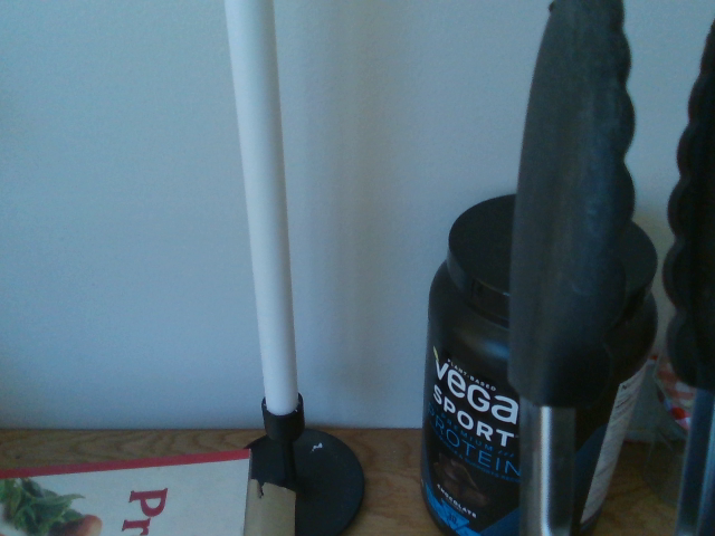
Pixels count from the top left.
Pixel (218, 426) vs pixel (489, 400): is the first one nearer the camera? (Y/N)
N

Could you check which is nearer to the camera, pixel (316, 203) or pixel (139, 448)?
Pixel (316, 203)

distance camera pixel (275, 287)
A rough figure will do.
38 cm

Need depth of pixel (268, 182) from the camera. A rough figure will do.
34 cm

